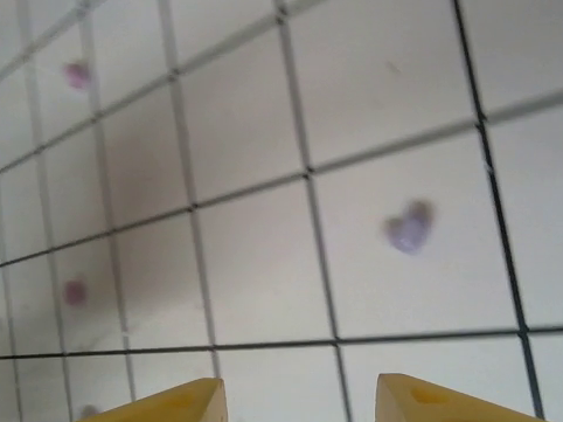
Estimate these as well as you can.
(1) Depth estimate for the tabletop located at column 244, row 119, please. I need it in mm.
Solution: 305 millimeters.
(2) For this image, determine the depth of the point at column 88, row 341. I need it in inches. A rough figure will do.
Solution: 16 inches.
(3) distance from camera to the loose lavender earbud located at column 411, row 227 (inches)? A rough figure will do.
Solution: 9 inches.
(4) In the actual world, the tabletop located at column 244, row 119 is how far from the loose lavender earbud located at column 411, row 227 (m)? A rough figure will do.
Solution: 0.13 meters.
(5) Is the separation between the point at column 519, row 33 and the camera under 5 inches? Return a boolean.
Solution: False
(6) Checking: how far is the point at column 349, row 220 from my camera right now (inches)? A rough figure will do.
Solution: 10 inches.
